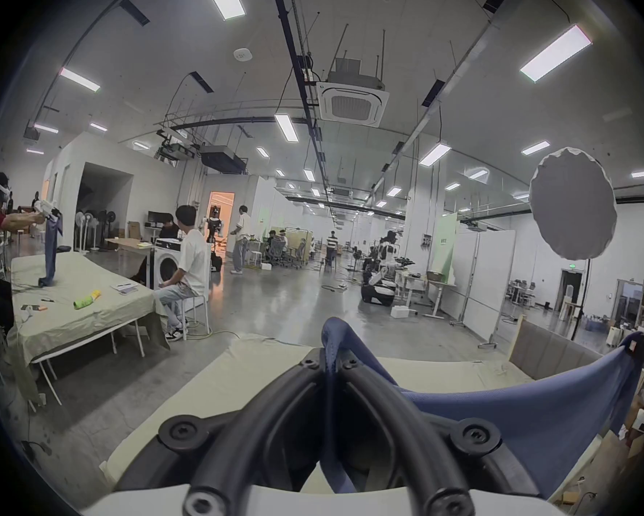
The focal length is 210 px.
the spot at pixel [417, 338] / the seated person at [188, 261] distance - 2.92m.
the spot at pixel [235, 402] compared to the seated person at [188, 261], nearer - The spot at pixel [235, 402].
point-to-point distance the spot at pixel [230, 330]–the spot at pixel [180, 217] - 1.33m.
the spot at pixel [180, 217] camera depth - 1.56m.
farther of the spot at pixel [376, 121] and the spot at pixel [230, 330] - The spot at pixel [376, 121].
